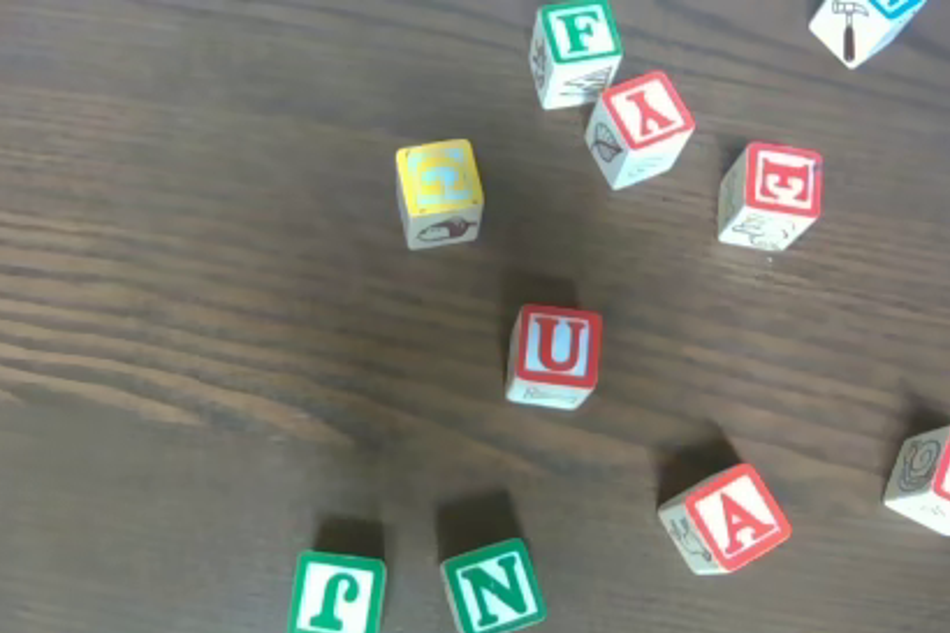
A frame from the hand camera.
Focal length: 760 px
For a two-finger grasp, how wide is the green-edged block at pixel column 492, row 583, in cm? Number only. 2.9
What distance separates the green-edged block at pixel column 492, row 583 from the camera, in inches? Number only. 10.1
